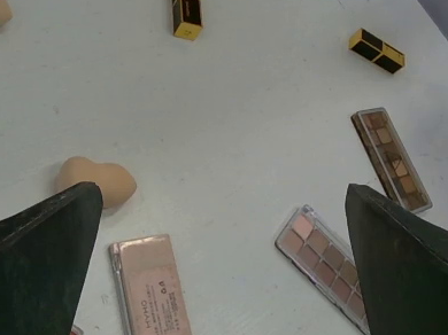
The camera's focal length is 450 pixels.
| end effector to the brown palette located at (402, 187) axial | 20 centimeters |
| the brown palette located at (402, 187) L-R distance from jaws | 19 centimeters to the right |
